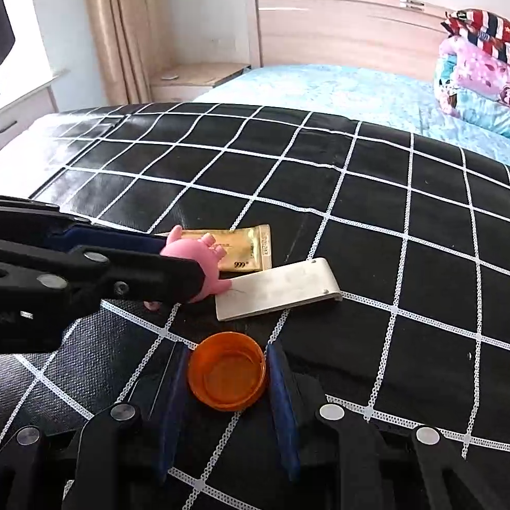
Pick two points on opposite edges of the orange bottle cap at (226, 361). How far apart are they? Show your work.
Physical size: about 3.0 cm
Edge pixels: (226, 331), (226, 411)
Apparent size = 411 - 331 = 80 px
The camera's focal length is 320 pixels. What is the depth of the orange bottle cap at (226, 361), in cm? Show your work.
Depth = focal length * physical size / apparent size = 320 * 3.0 / 80 = 12.0 cm
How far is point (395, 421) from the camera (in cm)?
10.5
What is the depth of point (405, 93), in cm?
105.7
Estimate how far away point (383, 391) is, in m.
0.11
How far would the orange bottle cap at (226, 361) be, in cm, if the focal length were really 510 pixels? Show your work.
Depth = focal length * physical size / apparent size = 510 * 3.0 / 80 = 19.1 cm
